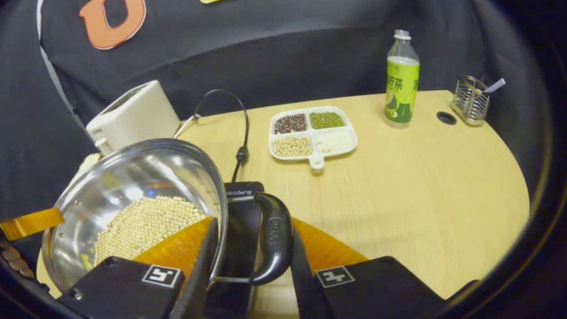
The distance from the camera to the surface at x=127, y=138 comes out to 11.4 in.
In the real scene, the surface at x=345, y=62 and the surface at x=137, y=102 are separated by 22.6 in, point to point.
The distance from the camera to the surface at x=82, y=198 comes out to 6.8 in.
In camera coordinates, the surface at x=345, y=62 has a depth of 20.7 in.
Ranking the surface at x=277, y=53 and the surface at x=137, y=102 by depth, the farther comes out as the surface at x=277, y=53.
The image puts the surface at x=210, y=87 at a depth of 21.8 in.
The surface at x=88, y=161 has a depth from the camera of 12.1 in.
